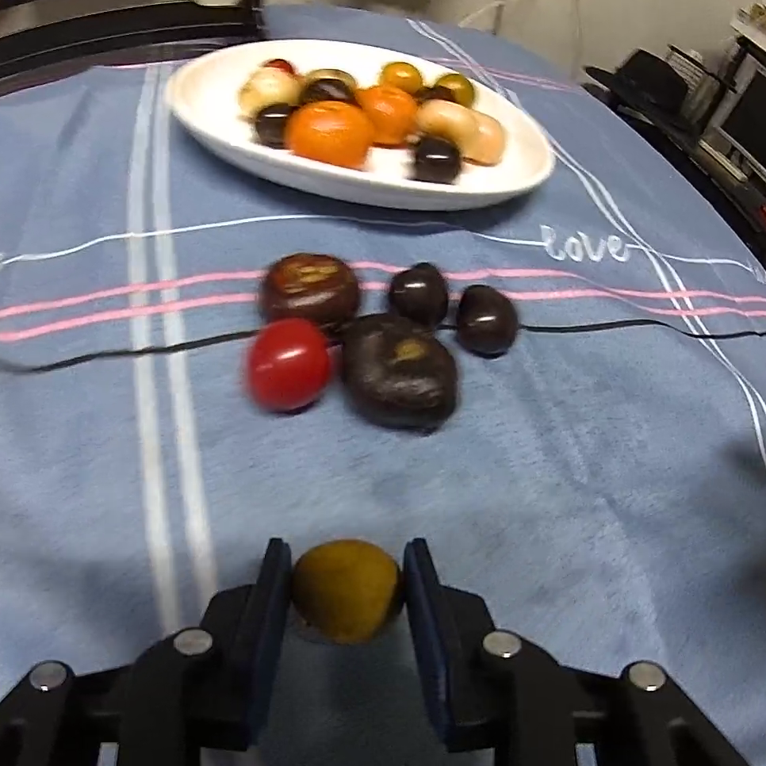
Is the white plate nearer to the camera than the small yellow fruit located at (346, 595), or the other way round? The small yellow fruit
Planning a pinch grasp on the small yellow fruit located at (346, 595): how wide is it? 25 millimeters
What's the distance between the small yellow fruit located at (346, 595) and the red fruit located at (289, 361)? 82 millimeters
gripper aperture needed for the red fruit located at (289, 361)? 28 millimeters
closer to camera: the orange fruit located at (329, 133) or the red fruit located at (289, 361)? The red fruit
